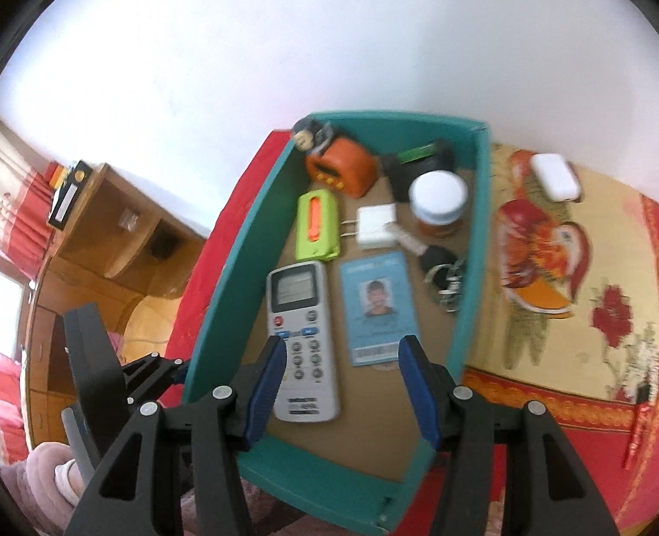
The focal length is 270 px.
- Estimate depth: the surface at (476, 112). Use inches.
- 8.0 in
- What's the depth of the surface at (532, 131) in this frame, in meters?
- 0.183 m
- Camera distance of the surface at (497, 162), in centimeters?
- 21.3 cm
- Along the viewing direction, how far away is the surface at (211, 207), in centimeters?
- 66.4 cm
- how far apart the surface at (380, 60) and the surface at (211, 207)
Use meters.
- 0.599 m
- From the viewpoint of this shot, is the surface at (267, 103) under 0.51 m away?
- Yes
